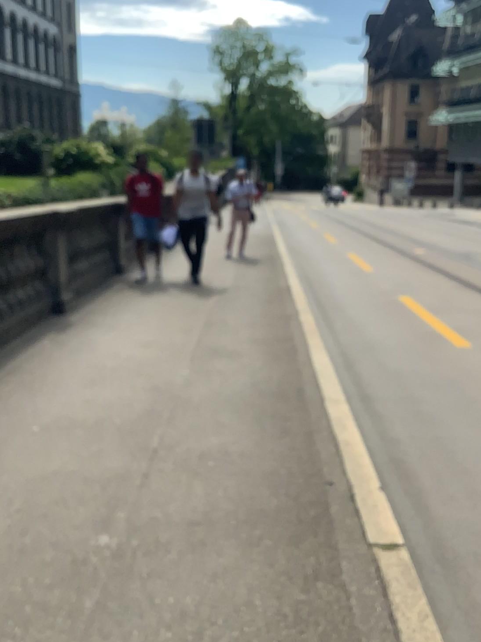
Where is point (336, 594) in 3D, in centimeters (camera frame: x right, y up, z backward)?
(33, -93, -242)

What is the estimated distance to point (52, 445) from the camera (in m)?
3.60

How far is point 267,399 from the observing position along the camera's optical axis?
14.4 ft

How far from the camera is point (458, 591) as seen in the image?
8.56ft

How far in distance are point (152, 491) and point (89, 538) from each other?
1.45ft

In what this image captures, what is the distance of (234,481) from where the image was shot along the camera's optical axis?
3.26m

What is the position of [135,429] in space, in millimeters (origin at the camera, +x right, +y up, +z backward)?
(-561, -580, -3850)

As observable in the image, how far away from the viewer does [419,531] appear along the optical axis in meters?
3.04

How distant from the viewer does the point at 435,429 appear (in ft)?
13.8

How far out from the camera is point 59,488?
10.4 feet

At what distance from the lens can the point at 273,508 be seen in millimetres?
3014

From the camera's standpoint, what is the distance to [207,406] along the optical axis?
4241 mm

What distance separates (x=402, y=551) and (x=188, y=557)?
0.82m

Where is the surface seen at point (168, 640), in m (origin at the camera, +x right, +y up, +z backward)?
(-0.22, -0.97, -2.18)
